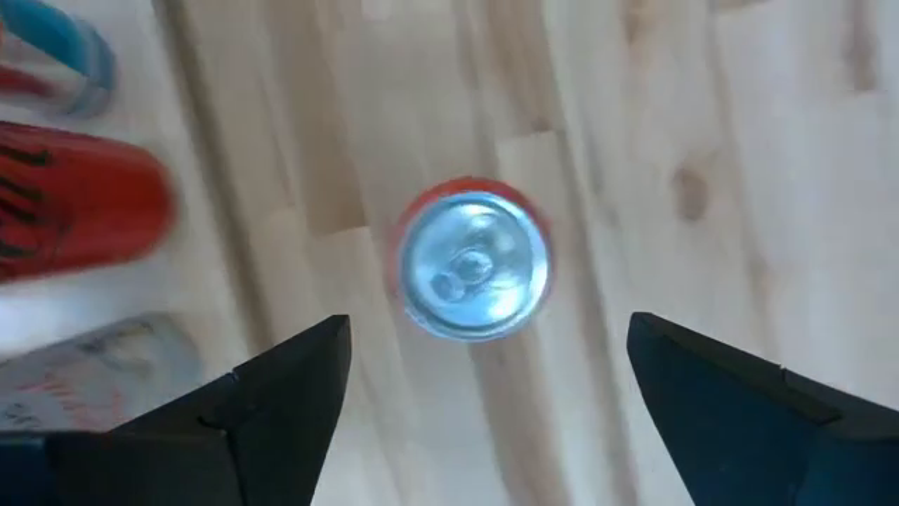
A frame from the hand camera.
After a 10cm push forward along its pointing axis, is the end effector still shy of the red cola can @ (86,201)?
no
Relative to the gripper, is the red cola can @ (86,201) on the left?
yes
